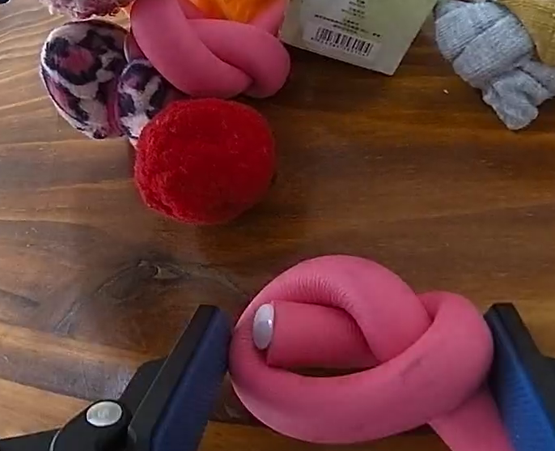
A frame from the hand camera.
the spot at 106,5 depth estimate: 5.5 inches
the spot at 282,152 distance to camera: 6.8 inches
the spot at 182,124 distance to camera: 5.5 inches
